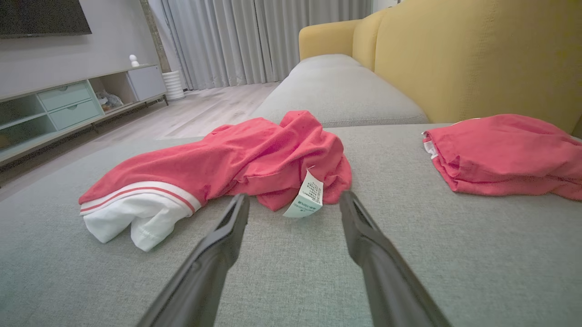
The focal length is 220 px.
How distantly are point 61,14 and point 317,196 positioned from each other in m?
3.10

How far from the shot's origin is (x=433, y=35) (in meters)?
0.64

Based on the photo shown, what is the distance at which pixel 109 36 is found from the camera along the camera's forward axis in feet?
8.01

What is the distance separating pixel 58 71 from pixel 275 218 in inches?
115.75

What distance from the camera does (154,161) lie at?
0.829 feet

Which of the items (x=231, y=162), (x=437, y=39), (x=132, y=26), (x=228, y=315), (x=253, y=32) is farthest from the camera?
(x=253, y=32)

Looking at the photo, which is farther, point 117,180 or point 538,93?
point 538,93

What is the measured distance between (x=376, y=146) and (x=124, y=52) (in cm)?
350.1

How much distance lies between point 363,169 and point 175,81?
361.2 centimetres

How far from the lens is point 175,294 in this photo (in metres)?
0.06

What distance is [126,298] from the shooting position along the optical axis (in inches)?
7.56

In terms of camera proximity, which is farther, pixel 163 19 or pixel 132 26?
pixel 163 19

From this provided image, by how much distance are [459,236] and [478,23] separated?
538 millimetres

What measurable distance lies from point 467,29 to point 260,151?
0.59 metres

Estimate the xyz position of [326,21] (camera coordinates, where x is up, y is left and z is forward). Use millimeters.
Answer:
(2301, -500, 3172)

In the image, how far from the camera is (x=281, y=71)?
3.60m

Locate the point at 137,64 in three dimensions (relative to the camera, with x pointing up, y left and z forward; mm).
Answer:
(1433, 1878, 2667)

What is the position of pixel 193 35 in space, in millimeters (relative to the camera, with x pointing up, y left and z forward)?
(2312, 1549, 3472)

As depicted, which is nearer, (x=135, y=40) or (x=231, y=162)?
(x=231, y=162)

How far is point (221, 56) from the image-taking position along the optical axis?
11.787ft

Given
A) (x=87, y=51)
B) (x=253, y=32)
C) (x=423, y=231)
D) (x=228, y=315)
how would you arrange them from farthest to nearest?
(x=253, y=32), (x=87, y=51), (x=423, y=231), (x=228, y=315)

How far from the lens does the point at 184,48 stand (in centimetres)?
359.0

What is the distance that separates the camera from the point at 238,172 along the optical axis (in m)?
0.25
